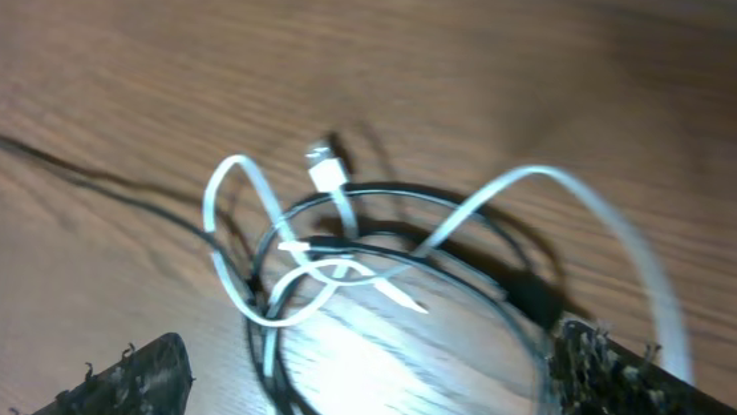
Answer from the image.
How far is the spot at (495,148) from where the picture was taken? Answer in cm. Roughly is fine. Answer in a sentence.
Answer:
I'd estimate 20 cm.
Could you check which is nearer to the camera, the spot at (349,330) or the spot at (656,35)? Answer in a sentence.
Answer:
It's the spot at (656,35).
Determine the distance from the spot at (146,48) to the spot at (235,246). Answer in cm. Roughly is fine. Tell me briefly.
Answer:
approx 13 cm
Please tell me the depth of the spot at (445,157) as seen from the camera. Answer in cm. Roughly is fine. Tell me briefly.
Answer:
Estimated at 21 cm.
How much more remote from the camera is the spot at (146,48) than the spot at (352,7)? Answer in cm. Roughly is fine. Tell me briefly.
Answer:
Roughly 4 cm.
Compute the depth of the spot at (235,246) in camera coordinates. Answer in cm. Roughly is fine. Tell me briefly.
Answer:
25 cm from the camera.
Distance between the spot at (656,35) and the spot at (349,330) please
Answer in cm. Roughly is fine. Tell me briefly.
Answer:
roughly 20 cm
